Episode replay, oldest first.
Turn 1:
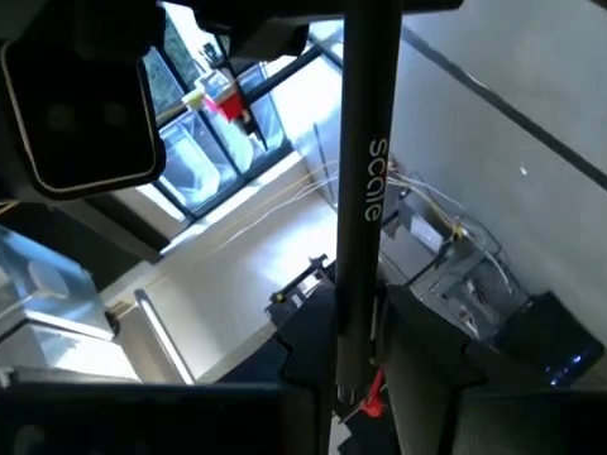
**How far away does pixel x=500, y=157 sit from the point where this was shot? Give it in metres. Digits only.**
2.05

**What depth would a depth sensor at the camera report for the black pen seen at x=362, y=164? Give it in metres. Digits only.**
0.09

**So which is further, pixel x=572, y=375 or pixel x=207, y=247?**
pixel x=207, y=247

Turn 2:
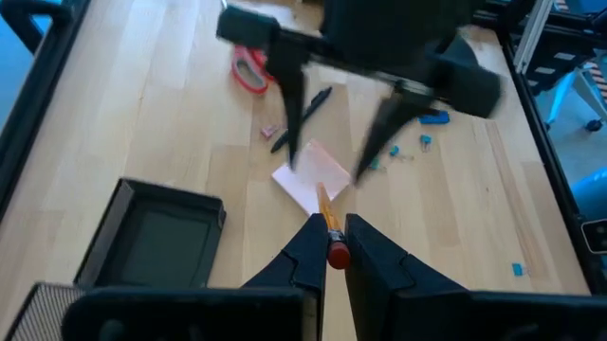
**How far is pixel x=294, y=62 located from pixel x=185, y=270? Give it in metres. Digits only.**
0.25

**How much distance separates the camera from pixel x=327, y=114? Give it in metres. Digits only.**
0.45

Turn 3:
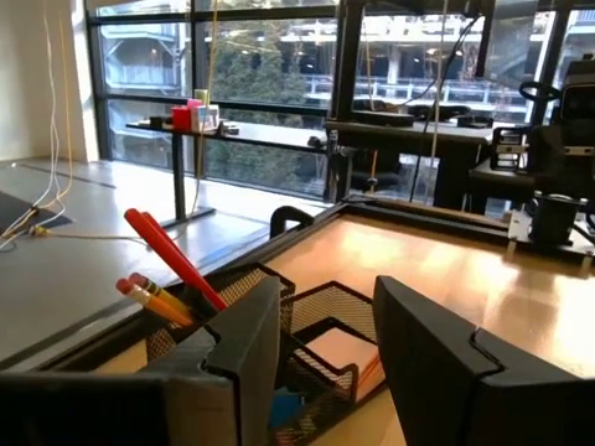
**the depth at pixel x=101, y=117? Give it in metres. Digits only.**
4.64

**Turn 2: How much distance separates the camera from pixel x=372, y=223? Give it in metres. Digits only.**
0.39

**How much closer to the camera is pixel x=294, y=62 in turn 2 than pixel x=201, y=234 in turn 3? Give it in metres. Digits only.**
2.73

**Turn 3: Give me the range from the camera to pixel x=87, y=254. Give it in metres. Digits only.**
2.49

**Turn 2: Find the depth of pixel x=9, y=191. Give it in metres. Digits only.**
0.32

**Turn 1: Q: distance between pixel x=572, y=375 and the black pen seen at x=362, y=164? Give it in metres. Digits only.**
2.86

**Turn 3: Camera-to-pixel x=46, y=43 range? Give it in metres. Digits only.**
4.19

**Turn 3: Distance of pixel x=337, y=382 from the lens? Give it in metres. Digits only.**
0.29

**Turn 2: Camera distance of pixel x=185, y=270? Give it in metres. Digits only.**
0.32

